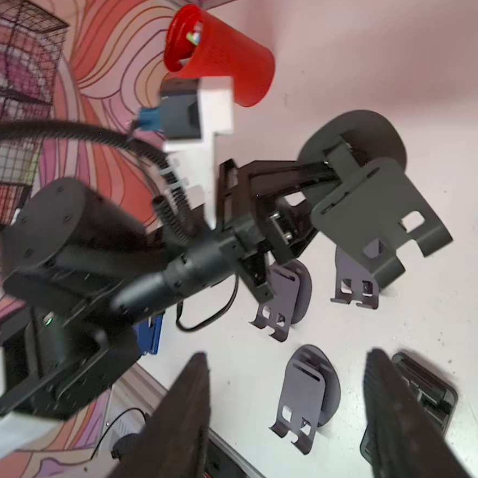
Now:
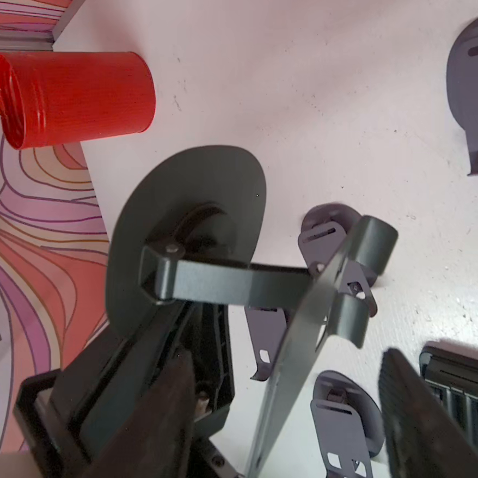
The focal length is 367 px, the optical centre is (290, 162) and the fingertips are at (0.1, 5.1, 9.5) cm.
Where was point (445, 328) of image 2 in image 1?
[421, 344]
